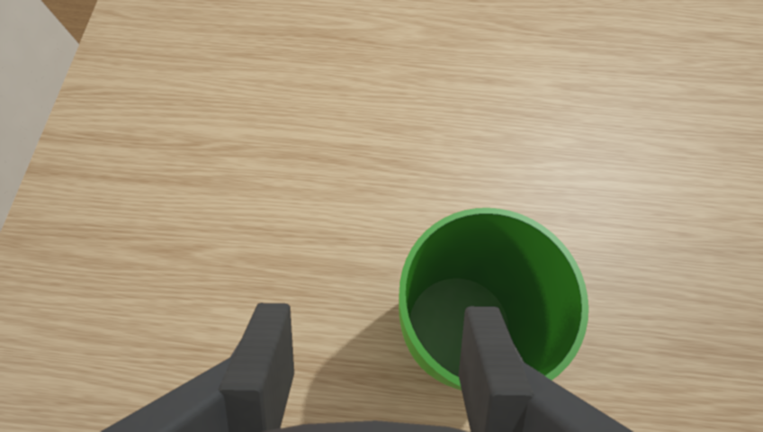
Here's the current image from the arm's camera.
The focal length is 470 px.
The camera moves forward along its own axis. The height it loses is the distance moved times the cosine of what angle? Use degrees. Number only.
21
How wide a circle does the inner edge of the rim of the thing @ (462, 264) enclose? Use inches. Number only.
2.3
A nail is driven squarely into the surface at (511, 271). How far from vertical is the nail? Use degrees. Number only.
86
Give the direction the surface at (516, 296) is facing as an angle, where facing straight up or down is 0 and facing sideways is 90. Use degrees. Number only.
85
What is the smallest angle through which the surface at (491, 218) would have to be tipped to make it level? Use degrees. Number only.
89
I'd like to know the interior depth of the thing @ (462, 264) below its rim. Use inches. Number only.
3.1
